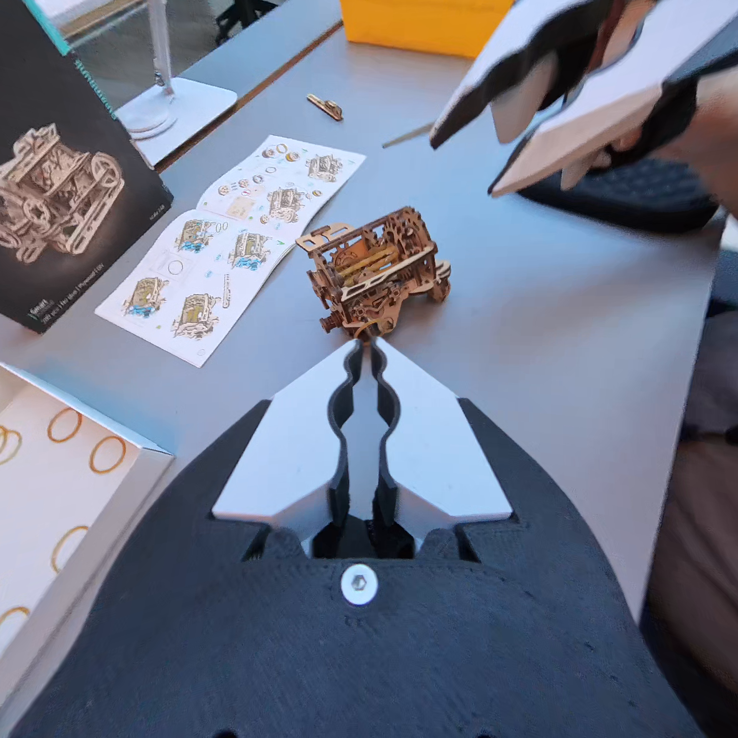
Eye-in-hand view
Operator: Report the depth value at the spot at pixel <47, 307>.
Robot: ~28.9 centimetres
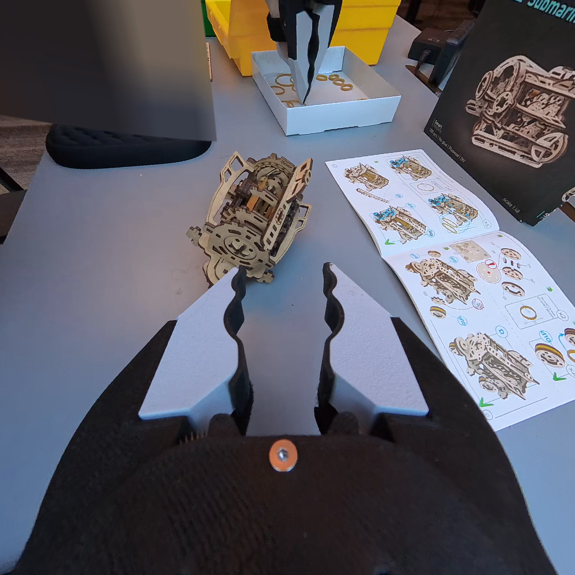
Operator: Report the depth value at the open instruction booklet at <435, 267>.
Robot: ~22.2 centimetres
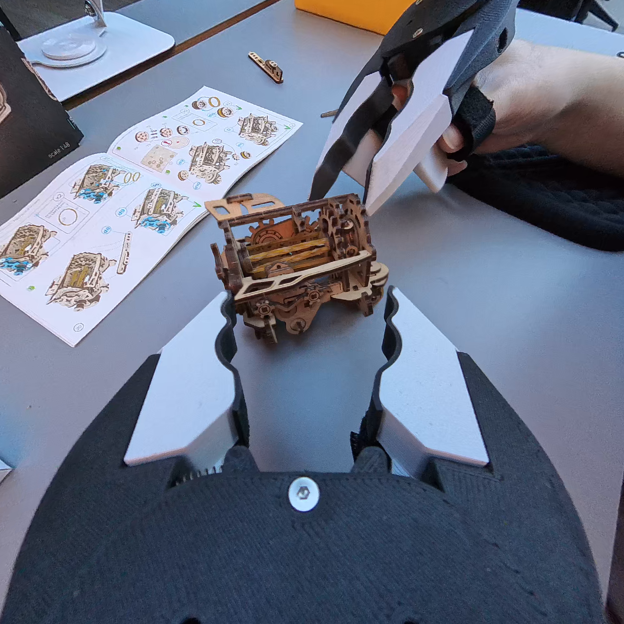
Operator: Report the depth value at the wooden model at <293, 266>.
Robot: ~14.4 centimetres
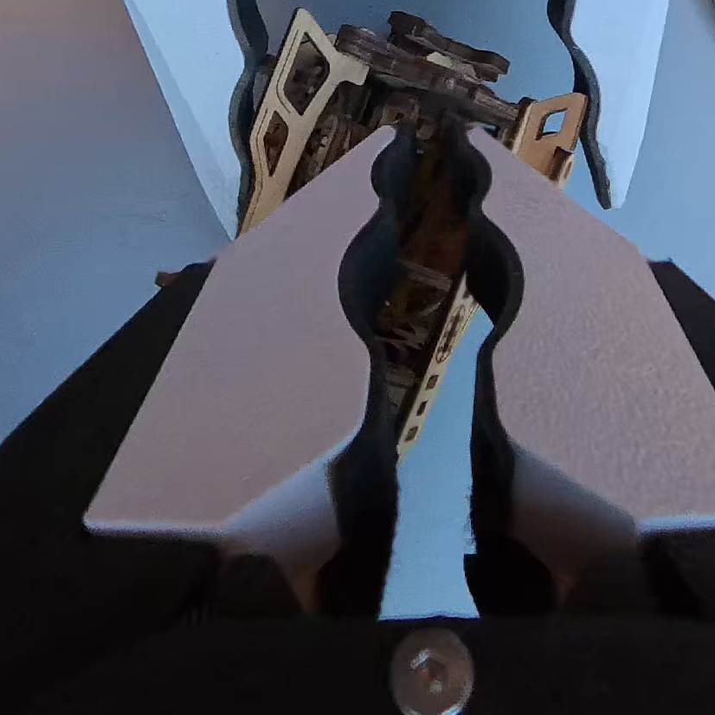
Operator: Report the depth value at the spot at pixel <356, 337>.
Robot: ~8.6 centimetres
